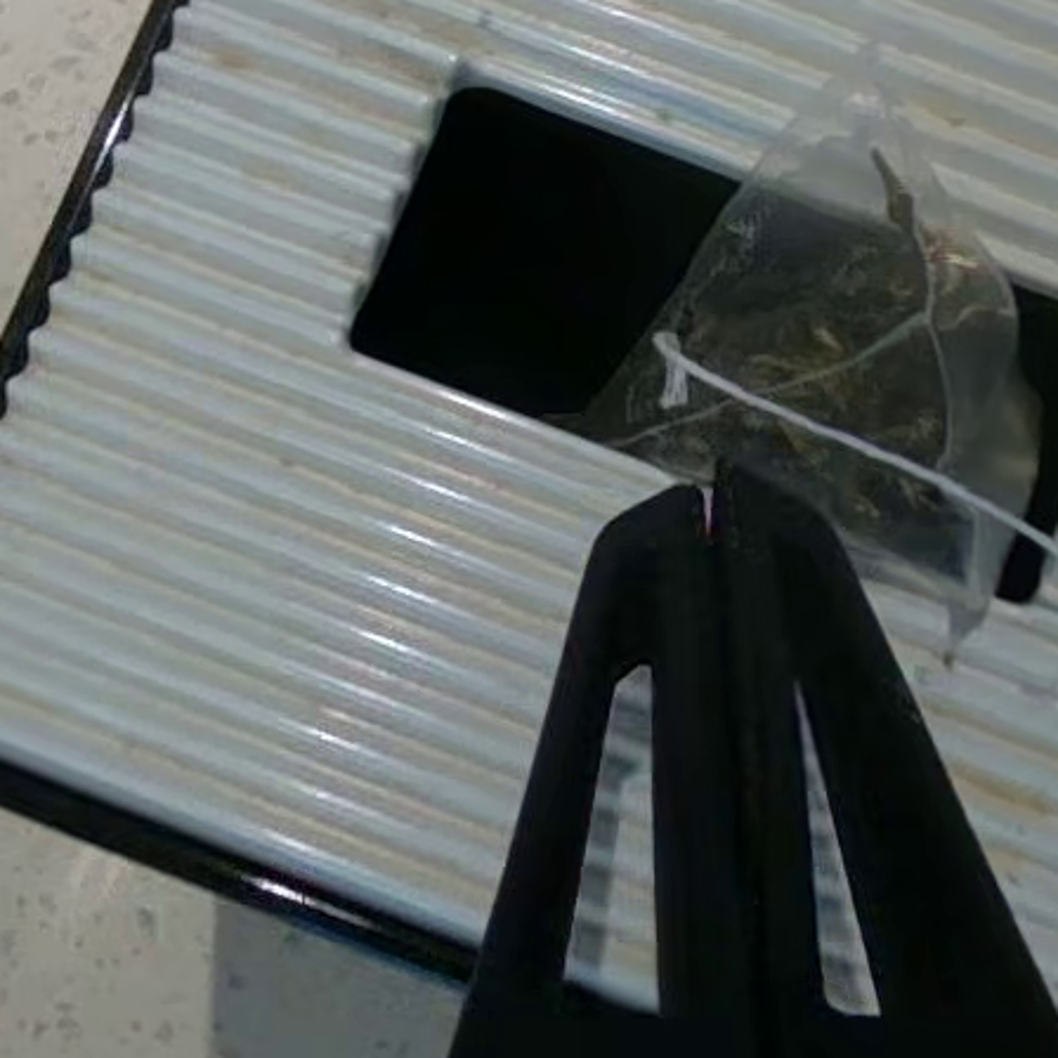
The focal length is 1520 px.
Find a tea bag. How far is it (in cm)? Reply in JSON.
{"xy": [830, 367], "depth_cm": 14.0}
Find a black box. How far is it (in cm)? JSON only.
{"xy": [395, 511], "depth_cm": 13.8}
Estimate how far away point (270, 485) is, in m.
0.137
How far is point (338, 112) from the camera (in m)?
0.142
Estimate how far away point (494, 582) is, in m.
0.136
